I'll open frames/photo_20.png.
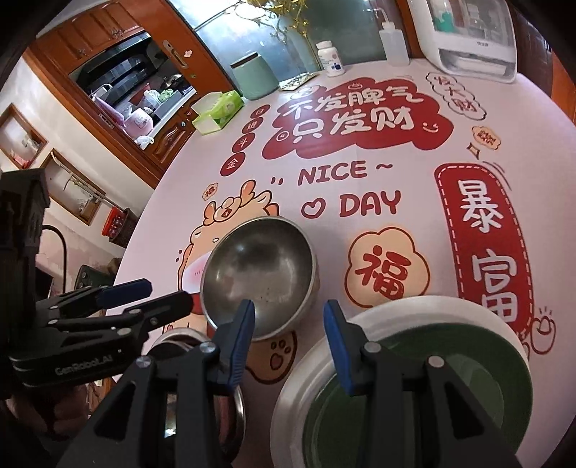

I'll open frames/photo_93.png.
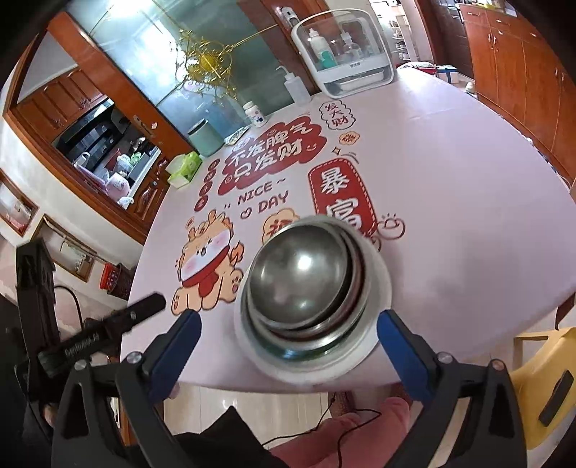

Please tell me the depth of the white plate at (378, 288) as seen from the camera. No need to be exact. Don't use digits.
Ten inches
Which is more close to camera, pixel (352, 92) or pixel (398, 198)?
Pixel (398, 198)
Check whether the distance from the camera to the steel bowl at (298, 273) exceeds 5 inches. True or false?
True
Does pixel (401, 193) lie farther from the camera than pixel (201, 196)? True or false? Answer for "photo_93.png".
False
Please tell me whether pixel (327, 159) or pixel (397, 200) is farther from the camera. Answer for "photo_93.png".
Pixel (327, 159)
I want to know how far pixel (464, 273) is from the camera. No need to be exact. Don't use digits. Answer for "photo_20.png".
Six inches
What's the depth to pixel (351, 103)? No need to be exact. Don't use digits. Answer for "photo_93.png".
Twenty-one inches
